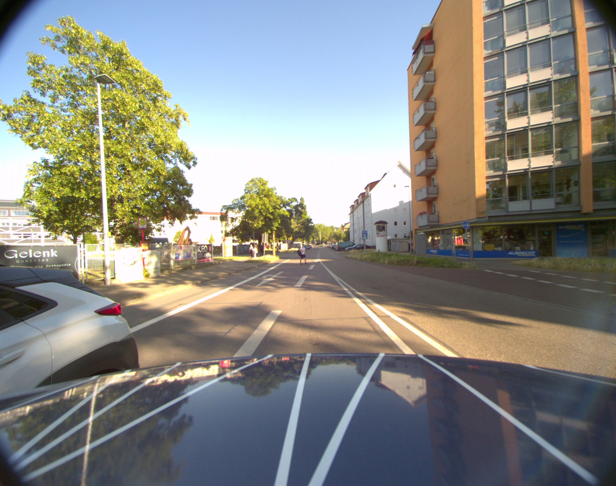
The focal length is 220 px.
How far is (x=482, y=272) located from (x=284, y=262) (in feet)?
50.9

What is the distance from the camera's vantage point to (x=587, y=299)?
6.31m

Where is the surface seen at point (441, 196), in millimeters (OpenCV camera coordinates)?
(12651, -4660, 20696)

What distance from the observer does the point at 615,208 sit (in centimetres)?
1265

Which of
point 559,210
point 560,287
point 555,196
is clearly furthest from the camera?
point 555,196

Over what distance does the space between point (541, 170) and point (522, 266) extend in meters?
6.61

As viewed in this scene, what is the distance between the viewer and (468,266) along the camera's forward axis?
12.6 metres

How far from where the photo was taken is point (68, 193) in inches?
413

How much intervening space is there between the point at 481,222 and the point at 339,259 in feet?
42.6

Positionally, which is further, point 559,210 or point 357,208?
point 357,208

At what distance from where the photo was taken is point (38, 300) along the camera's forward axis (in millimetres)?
1496

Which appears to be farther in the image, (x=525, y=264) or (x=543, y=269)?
(x=525, y=264)

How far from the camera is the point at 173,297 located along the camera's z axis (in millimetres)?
7813

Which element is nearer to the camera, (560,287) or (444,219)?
(560,287)

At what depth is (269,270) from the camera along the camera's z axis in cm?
1507

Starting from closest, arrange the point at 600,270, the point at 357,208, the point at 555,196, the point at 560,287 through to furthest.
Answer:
the point at 560,287 → the point at 600,270 → the point at 555,196 → the point at 357,208

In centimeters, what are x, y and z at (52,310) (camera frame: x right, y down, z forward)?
(-180, 46, 152)

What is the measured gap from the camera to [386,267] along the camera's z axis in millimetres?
14923

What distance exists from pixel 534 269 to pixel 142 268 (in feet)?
67.9

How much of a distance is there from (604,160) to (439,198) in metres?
9.50

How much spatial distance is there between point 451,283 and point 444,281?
55cm

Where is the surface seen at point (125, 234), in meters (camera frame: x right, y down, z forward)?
(-11.00, -0.66, 12.93)

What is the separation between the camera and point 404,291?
25.1 ft
